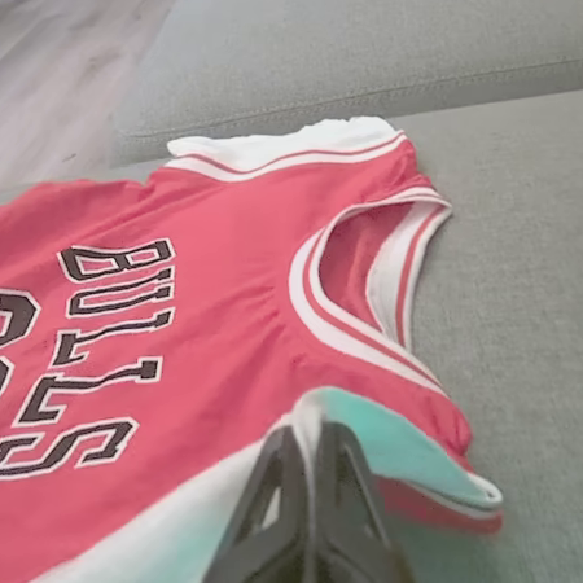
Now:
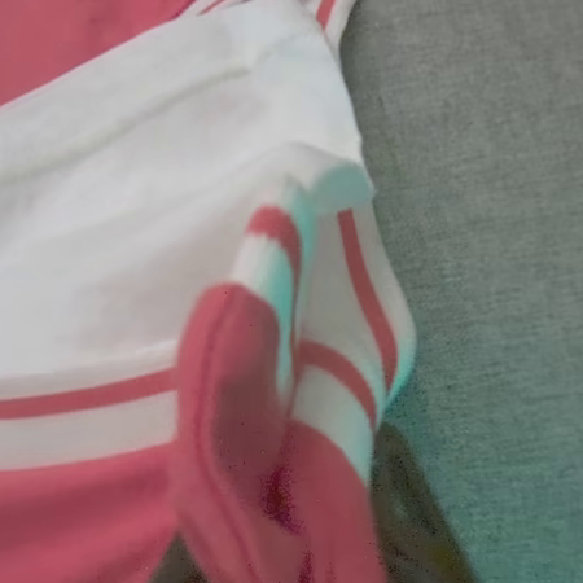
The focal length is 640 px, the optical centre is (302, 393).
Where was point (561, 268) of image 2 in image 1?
out of view
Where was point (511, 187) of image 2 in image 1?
out of view
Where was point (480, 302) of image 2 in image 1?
out of view
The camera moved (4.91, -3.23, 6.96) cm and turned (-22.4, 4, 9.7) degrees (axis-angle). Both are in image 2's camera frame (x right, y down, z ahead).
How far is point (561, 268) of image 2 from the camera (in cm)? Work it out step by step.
Same point in image 1: out of view, so can't triangulate
Estimated depth ~ 13.7 cm
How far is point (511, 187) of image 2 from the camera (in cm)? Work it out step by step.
Same point in image 1: out of view, so can't triangulate
Estimated depth ~ 14.3 cm
